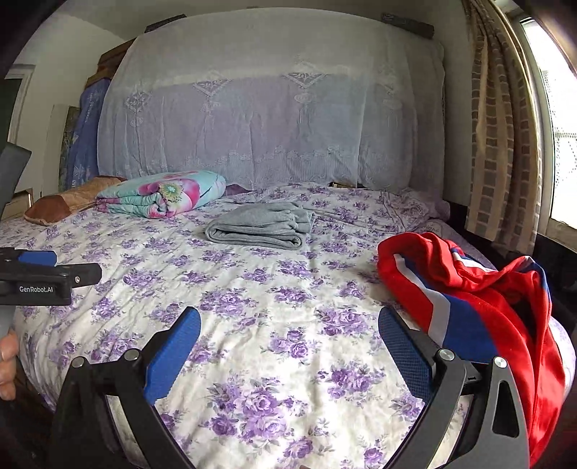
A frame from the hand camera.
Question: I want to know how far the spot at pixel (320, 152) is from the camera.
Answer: Approximately 86.0 cm.

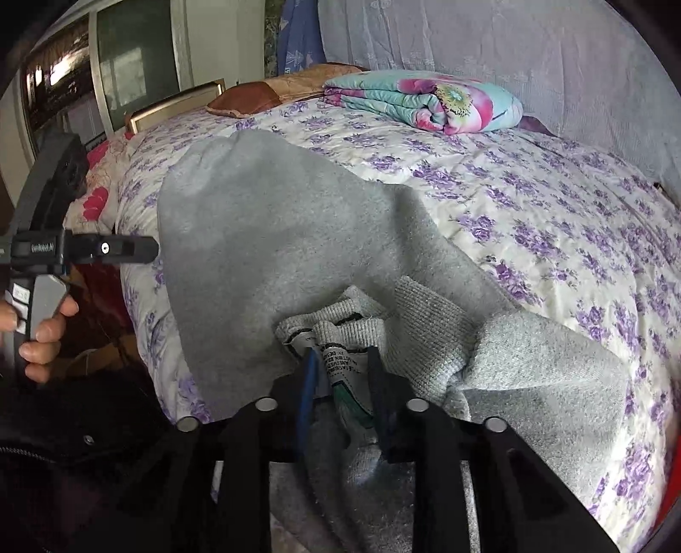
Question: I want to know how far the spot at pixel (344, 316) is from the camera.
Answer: Approximately 14.6 cm.

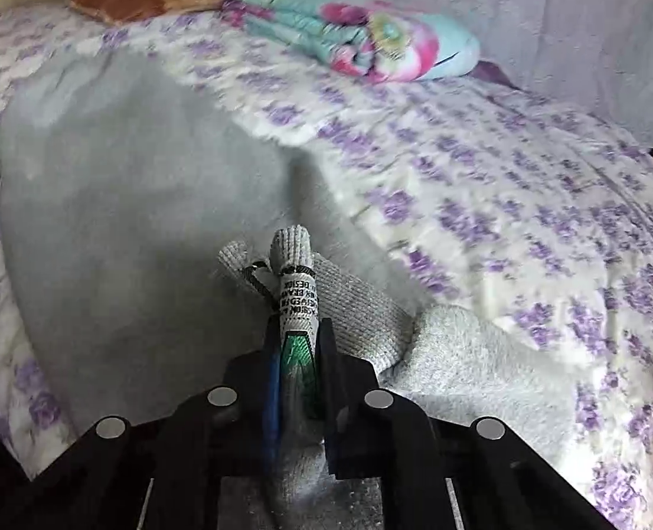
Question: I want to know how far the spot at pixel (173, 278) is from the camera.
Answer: Approximately 18.3 cm.

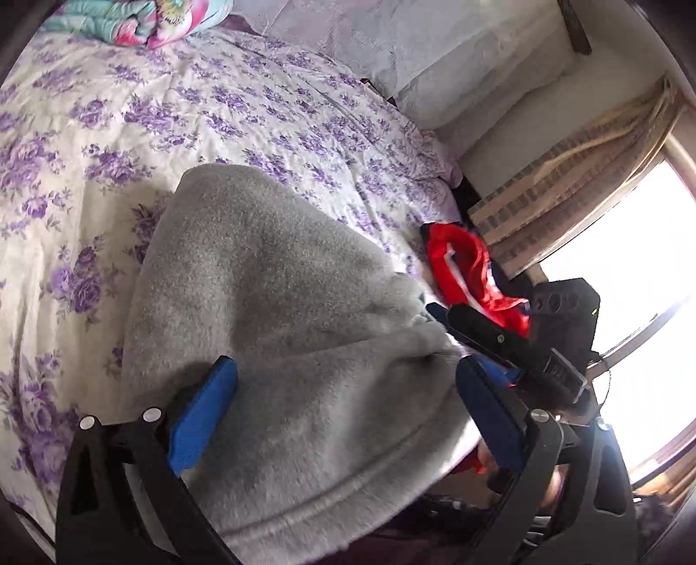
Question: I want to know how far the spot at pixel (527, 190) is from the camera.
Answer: Approximately 69.7 cm.

